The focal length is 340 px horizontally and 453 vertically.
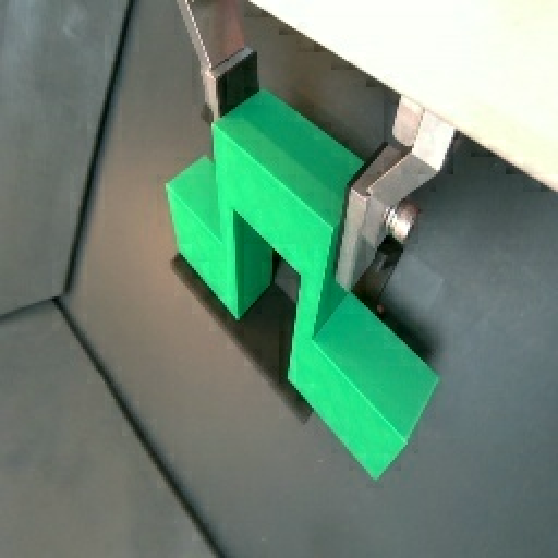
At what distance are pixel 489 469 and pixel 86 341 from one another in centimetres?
36.2

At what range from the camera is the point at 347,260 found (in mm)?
121

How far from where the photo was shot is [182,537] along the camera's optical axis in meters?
0.28

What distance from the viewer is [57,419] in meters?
0.32

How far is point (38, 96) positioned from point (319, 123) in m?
0.25

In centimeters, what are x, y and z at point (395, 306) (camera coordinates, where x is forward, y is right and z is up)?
(19.8, 7.1, -1.2)

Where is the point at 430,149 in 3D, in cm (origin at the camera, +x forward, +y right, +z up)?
(9.2, 4.3, 2.6)

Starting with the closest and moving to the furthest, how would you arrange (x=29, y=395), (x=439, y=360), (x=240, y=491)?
(x=439, y=360)
(x=240, y=491)
(x=29, y=395)

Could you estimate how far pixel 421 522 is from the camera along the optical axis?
19.9 centimetres

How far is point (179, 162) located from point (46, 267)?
183mm

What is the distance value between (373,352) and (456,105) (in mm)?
104

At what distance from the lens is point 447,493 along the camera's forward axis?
0.19 metres

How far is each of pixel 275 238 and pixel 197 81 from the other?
16.3cm

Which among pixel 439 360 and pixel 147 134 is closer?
pixel 439 360

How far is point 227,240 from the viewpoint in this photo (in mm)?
177

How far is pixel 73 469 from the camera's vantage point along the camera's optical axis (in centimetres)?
30.4

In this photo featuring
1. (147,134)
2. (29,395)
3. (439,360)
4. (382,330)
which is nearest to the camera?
(382,330)

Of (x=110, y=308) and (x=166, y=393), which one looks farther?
(x=110, y=308)

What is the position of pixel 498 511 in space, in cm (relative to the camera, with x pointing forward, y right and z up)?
(18.0, 12.0, -9.3)

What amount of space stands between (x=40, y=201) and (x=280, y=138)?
29.0cm

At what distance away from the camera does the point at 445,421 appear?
0.620ft

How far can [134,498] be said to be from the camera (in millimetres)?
294

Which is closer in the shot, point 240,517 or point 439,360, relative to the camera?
point 439,360
